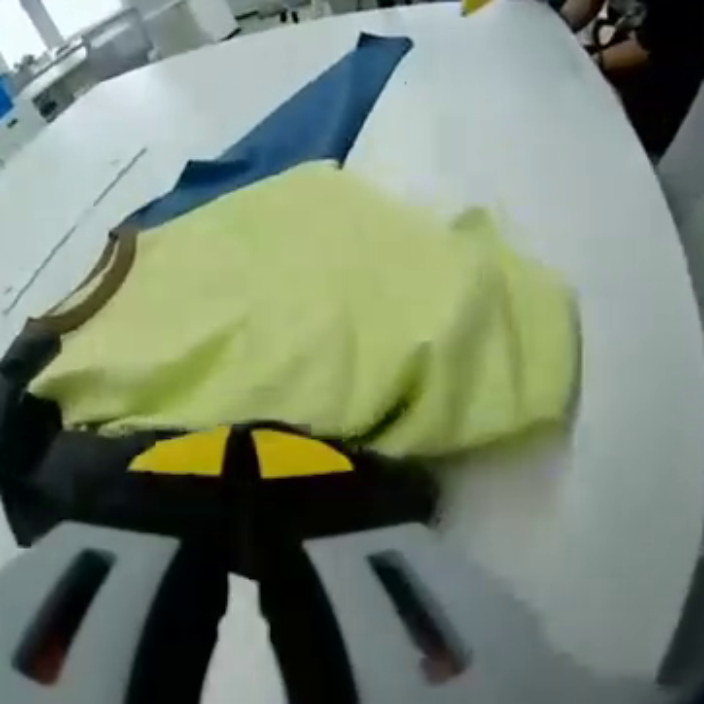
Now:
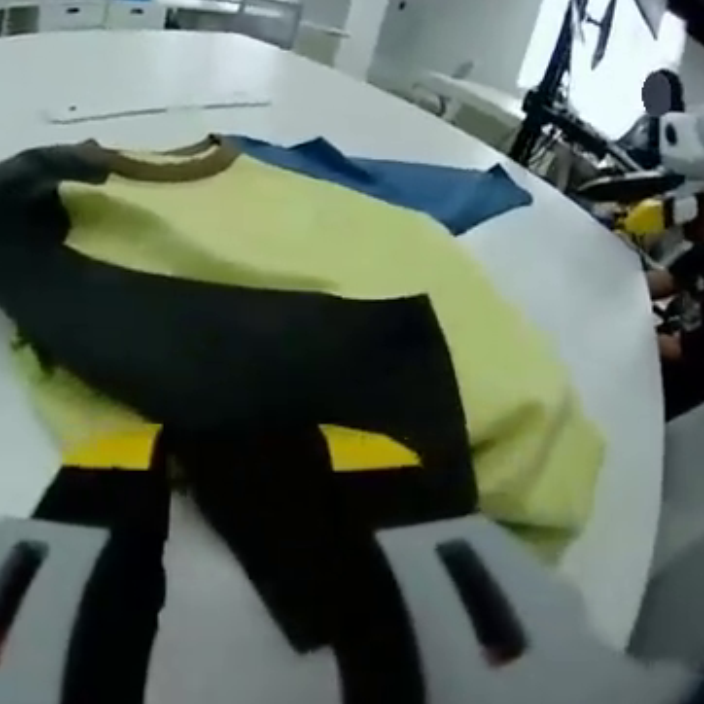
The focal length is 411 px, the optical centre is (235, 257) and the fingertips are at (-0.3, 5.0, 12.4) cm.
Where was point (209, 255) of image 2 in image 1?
[146, 372]
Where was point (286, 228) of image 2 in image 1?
[197, 281]
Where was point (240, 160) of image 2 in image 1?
[140, 240]
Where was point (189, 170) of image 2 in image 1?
[108, 285]
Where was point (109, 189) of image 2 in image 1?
[61, 360]
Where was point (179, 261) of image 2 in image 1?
[129, 391]
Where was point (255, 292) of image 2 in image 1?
[189, 381]
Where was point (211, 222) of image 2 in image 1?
[140, 333]
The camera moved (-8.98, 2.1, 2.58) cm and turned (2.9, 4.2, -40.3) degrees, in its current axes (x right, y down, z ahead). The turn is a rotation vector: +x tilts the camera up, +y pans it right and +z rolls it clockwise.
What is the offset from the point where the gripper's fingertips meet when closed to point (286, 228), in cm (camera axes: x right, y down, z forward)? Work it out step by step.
Match in image 1: (197, 281)
Lens distortion: small
With the camera's turn undone = (197, 281) rotated by (-2.9, -4.2, 40.3) degrees = (155, 260)
Shift in x = 155 − 286 = -131 px
Pixels from centre = 155 − 235 = -80 px
Depth = (focal length × move right − pixels from centre × move ahead) ÷ shift = (411 × (-8.98) − (-80) × 2.58) ÷ (-131) = (-3690.78 − (-206.4)) ÷ (-131) = -3484.38 ÷ (-131) = 26.6 cm
Right of the camera = (x − centre x) × depth ÷ focal length = (286 − 235) × 26.6 ÷ 411 = 3.3 cm
Down from the camera = (y − centre y) × depth ÷ focal length = (228 − 257) × 26.6 ÷ 411 = -1.9 cm
Offset = (right, down, depth) − fingertips = (3.3, -1.9, 26.6) − (-0.3, 5.0, 12.4) = (3.6, -6.9, 14.2) cm
Is that point where the fingertips would close? no
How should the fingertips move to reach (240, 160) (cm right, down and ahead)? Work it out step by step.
Match in image 1: (140, 240)
Lens distortion: small
With the camera's turn undone = (140, 240) rotated by (-2.9, -4.2, 40.3) degrees = (138, 191)
Shift in x = 138 − 240 = -102 px
Pixels from centre = 138 − 235 = -97 px
Depth = (focal length × move right − pixels from centre × move ahead) ÷ shift = (411 × (-8.98) − (-97) × 2.58) ÷ (-102) = (-3690.78 − (-250.26)) ÷ (-102) = -3440.52 ÷ (-102) = 33.7 cm
Right of the camera = (x − centre x) × depth ÷ focal length = (240 − 235) × 33.7 ÷ 411 = 0.4 cm
Down from the camera = (y − centre y) × depth ÷ focal length = (160 − 257) × 33.7 ÷ 411 = -8.0 cm
Offset = (right, down, depth) − fingertips = (0.4, -8.0, 33.7) − (-0.3, 5.0, 12.4) = (0.7, -13.0, 21.3) cm
Is that point where the fingertips would close? no
